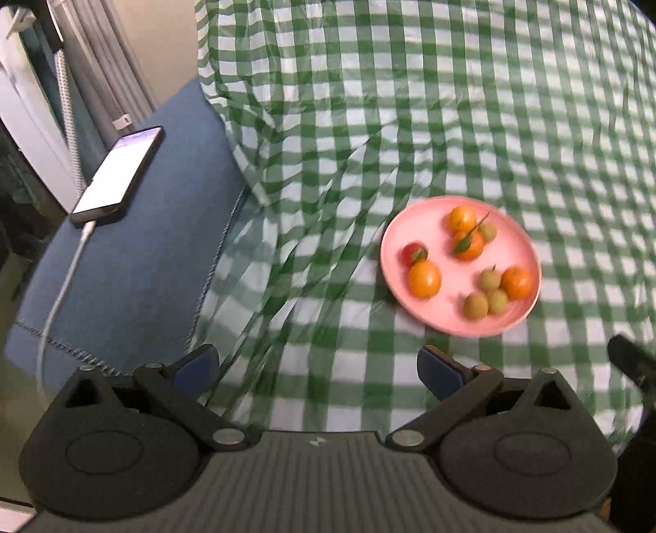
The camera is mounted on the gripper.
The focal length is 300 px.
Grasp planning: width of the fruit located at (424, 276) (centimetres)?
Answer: 3.8 cm, roughly.
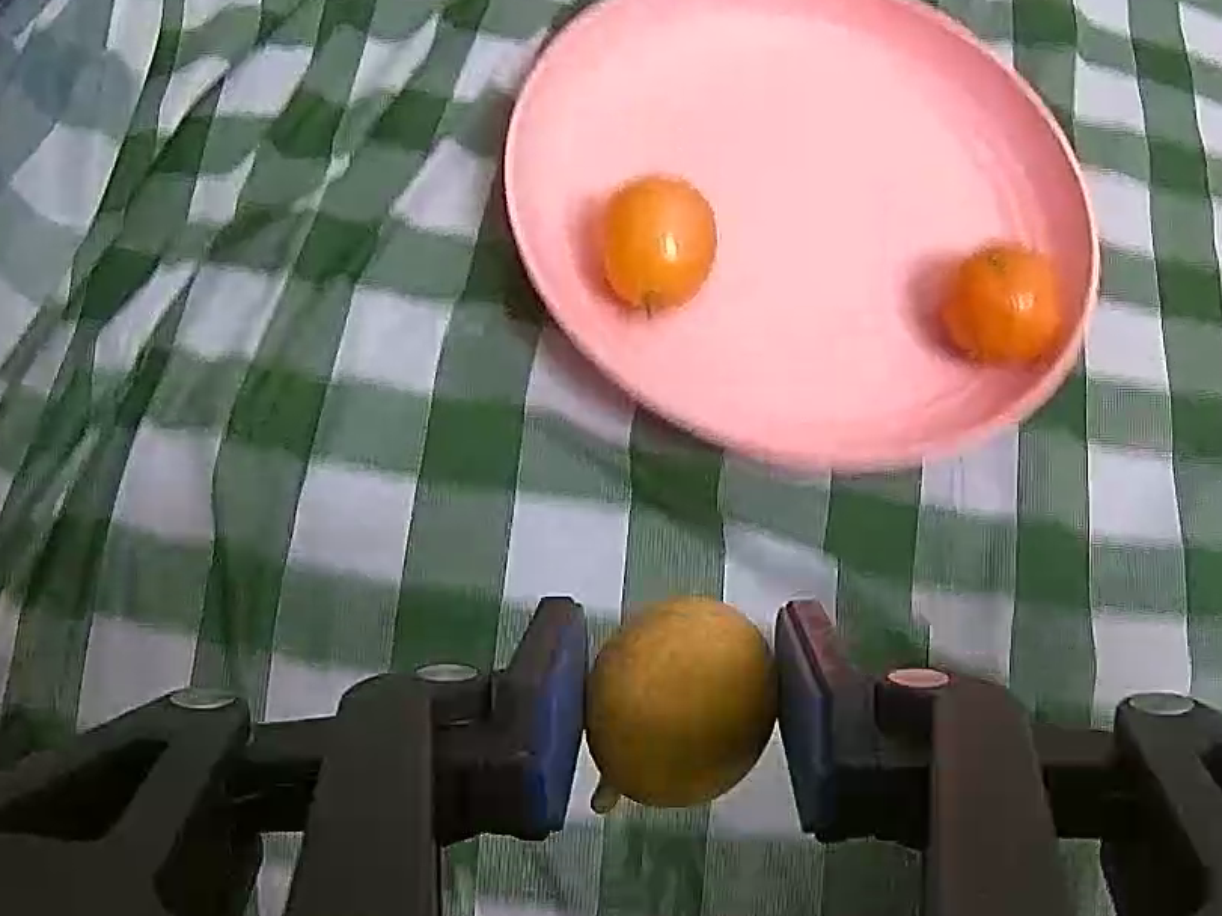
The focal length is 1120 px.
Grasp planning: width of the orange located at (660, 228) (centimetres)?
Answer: 3.4 cm, roughly.
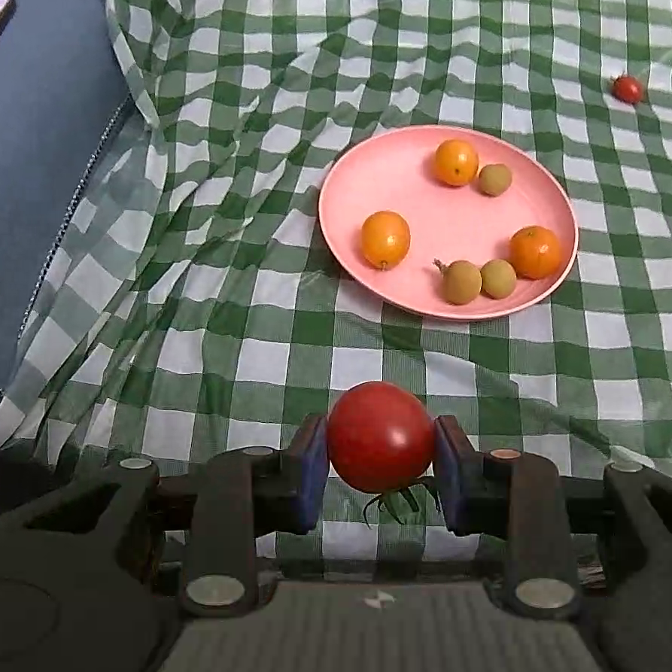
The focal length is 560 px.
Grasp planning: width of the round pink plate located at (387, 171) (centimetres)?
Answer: 19.8 cm, roughly.
